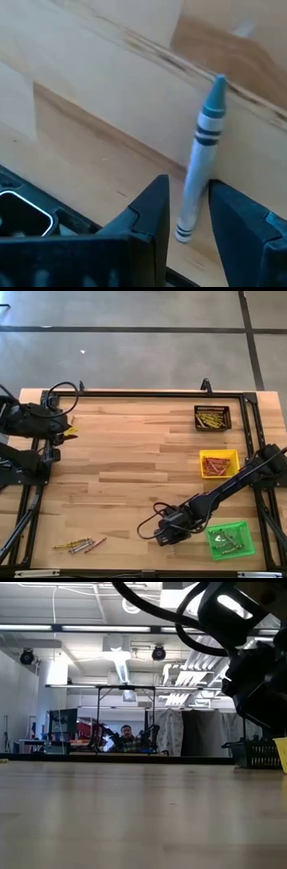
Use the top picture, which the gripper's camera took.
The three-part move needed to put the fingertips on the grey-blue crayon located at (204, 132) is 0.1cm right, 2.8cm up and 1.2cm back.
